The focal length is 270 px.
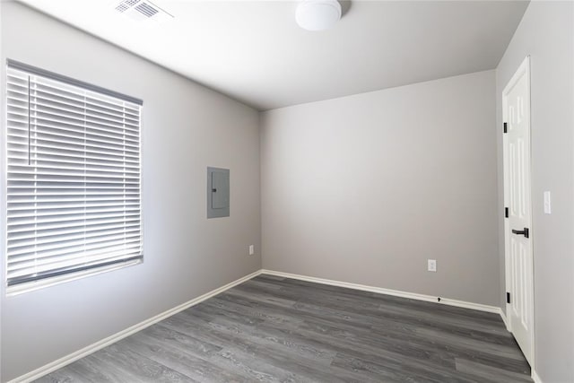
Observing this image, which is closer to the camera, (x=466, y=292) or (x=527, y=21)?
(x=527, y=21)

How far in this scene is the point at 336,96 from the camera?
3.66 meters

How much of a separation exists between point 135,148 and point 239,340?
200cm

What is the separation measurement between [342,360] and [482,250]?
1.97 m

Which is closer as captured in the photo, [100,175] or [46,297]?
[46,297]

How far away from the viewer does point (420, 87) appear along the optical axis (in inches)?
126

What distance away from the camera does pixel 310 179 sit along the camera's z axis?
3.92 meters

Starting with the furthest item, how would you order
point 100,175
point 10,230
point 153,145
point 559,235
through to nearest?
point 153,145 → point 100,175 → point 10,230 → point 559,235

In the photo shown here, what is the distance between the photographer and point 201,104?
3.26 meters

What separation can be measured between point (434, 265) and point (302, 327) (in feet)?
5.61

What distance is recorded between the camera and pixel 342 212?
145 inches

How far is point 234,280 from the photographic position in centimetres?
377

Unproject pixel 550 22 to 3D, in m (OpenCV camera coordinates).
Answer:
(1.50, -0.96, 1.55)

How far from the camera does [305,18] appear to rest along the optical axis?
6.32 feet

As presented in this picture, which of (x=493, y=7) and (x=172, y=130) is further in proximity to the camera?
(x=172, y=130)

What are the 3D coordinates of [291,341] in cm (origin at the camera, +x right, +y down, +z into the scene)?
(4, 129, 233)

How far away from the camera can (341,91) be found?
3465 millimetres

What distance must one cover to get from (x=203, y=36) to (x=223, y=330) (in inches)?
102

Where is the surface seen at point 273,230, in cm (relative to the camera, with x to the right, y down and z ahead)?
(-22, 62, 423)

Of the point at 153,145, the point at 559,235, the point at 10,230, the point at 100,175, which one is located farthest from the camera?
the point at 153,145

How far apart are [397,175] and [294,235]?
65.9 inches

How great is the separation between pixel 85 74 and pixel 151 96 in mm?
573

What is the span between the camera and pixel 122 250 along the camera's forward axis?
2.47 m
